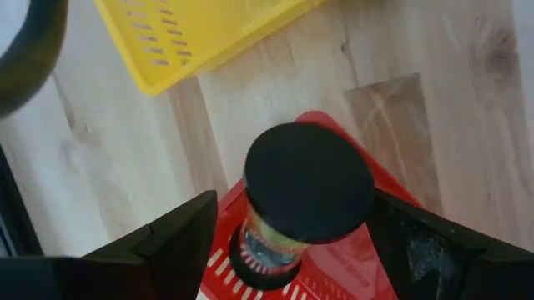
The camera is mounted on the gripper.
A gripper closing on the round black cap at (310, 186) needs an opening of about forty millimetres.
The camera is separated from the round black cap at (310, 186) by eighty-two millimetres.
